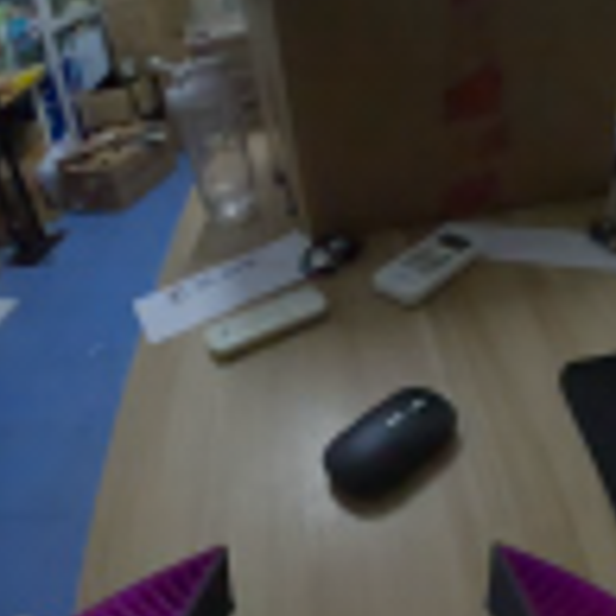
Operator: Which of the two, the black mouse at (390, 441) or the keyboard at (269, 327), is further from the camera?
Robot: keyboard
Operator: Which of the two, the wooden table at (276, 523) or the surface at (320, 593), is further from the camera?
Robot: wooden table at (276, 523)
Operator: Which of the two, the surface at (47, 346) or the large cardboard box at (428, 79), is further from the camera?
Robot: surface at (47, 346)
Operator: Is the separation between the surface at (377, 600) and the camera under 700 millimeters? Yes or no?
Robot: Yes.
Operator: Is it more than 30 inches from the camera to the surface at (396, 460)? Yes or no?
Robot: No.
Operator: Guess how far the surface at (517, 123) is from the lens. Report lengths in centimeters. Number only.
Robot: 57.4
